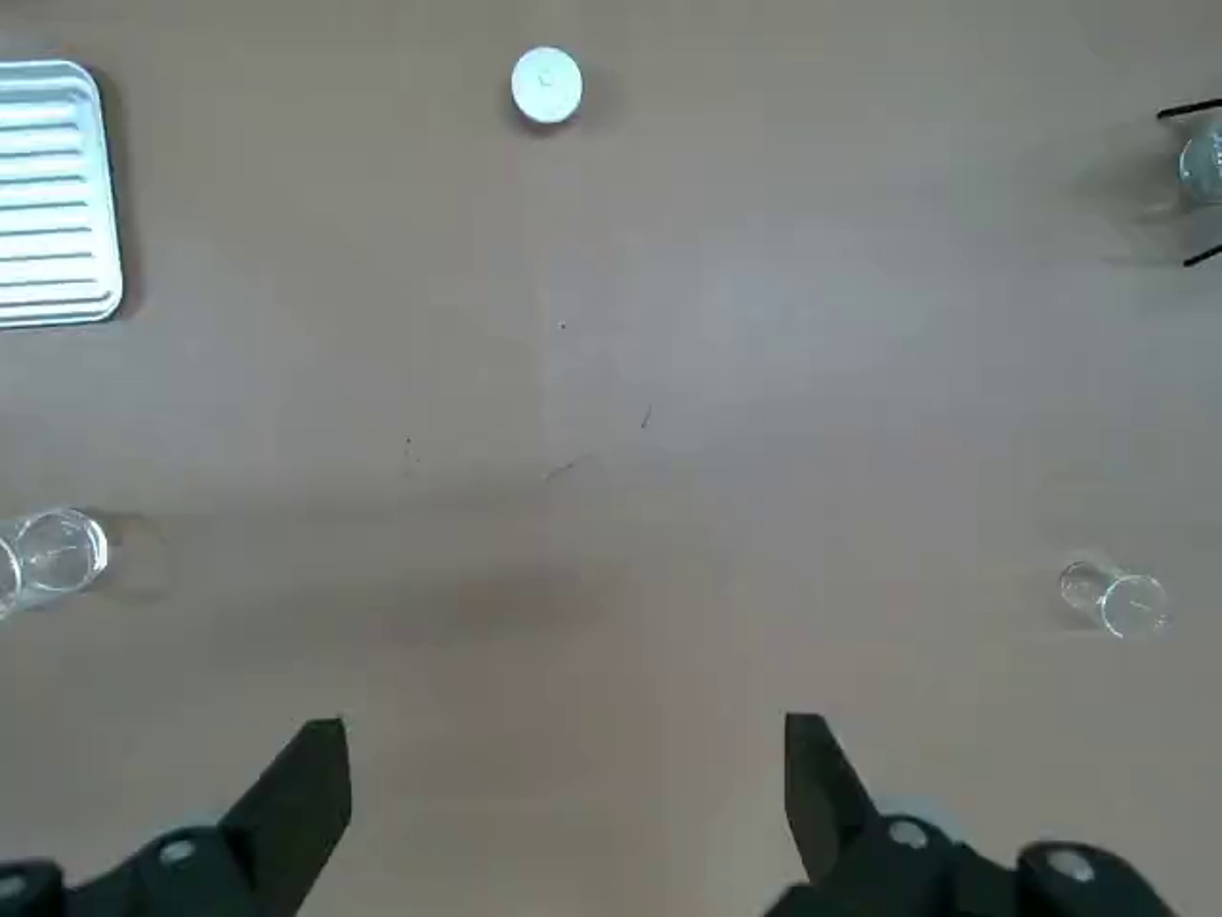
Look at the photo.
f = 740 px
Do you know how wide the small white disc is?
Maybe 5.0 cm.
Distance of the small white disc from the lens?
53.6 cm from the camera.
